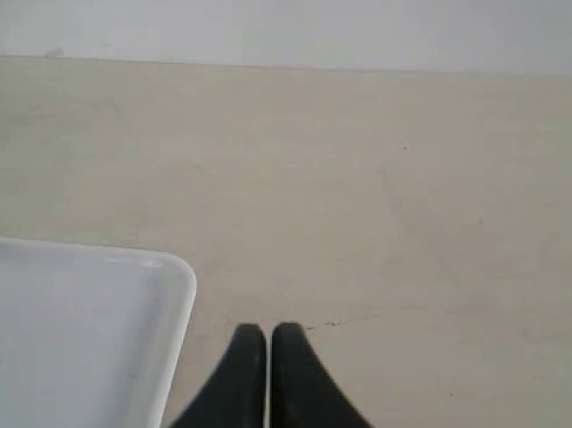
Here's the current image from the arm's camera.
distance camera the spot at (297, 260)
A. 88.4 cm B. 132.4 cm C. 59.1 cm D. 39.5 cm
D. 39.5 cm
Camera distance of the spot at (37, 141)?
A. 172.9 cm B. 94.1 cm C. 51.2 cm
C. 51.2 cm
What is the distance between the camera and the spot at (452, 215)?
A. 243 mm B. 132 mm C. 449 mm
C. 449 mm
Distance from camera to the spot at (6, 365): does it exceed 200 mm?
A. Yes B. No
A. Yes
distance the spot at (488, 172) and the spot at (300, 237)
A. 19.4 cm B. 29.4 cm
A. 19.4 cm
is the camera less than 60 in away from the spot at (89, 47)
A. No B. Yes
B. Yes
